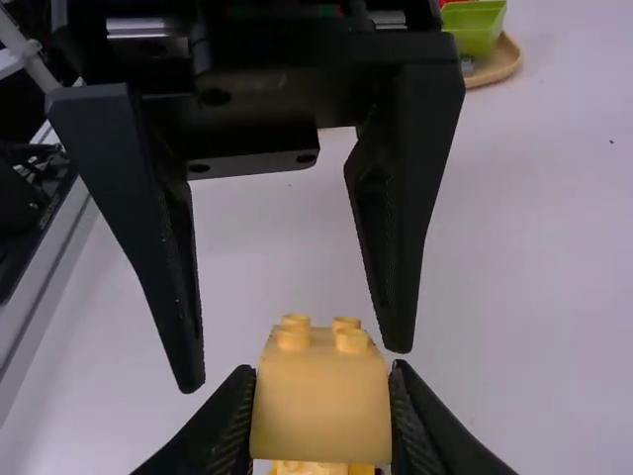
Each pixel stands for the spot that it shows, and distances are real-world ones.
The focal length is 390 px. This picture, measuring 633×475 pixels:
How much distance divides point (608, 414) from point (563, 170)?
17.9cm

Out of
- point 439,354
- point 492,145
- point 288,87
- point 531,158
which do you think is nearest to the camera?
point 288,87

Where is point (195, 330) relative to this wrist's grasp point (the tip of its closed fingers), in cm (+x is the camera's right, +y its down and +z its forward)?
(-3.6, -1.0, 1.5)

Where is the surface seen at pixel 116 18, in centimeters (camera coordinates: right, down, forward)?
(-4.9, -5.4, 9.3)

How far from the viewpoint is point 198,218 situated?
1.212ft

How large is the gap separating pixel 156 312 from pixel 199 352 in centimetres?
2.2

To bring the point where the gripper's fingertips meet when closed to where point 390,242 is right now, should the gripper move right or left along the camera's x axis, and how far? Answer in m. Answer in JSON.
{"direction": "right", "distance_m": 0.020}

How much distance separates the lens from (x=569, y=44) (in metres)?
0.398

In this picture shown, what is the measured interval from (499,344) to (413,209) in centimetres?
15.9

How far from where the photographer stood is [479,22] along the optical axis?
401mm

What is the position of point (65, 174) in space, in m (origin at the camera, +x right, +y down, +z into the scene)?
(-0.261, -0.070, 0.398)

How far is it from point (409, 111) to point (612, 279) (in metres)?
0.211

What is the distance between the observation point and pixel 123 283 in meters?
0.339

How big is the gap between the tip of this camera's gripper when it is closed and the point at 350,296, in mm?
178

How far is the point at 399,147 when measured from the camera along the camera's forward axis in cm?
10.2

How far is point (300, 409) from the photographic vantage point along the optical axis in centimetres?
8.5

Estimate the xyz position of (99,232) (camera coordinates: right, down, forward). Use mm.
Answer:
(-225, -10, 397)

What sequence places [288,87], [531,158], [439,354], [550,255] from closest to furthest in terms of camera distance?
1. [288,87]
2. [439,354]
3. [550,255]
4. [531,158]

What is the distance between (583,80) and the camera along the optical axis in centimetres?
35.5

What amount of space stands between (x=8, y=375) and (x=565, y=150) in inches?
18.34

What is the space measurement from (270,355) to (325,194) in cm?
26.0

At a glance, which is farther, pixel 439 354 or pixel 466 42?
pixel 466 42

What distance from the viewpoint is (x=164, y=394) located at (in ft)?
0.854

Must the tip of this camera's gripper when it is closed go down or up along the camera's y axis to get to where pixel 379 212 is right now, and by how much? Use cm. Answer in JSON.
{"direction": "up", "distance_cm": 4.5}

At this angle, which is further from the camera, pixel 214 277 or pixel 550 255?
pixel 214 277

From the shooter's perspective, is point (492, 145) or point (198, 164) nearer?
point (198, 164)

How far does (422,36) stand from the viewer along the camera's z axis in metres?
0.100
